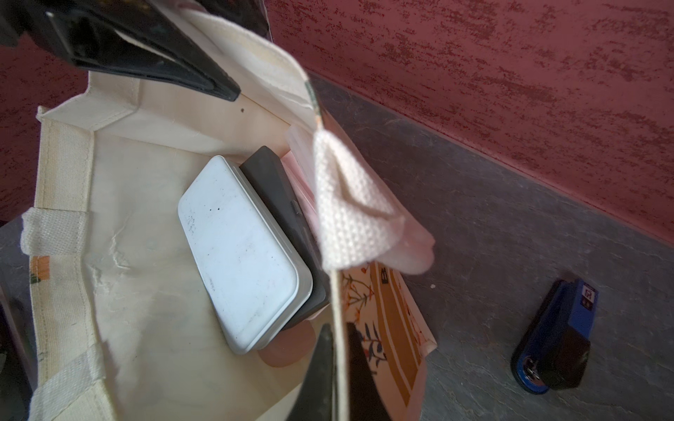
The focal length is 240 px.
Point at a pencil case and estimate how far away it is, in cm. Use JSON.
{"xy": [236, 248], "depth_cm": 23.3}
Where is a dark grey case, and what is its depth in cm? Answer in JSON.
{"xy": [277, 189], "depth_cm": 26.8}
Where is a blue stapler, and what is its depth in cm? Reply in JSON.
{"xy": [557, 338], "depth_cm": 27.2}
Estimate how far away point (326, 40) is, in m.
0.581
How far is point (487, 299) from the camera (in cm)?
34.0
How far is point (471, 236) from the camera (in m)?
0.390
